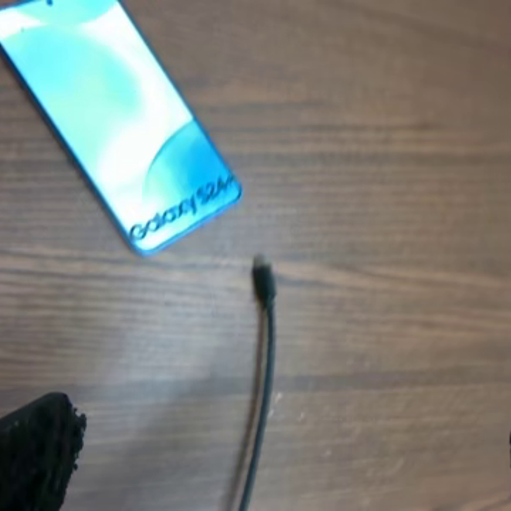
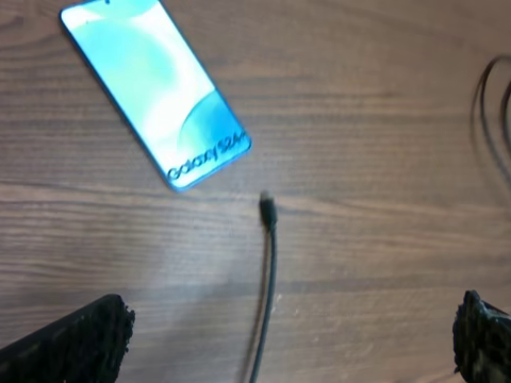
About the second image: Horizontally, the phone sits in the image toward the left.
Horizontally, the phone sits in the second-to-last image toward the left.
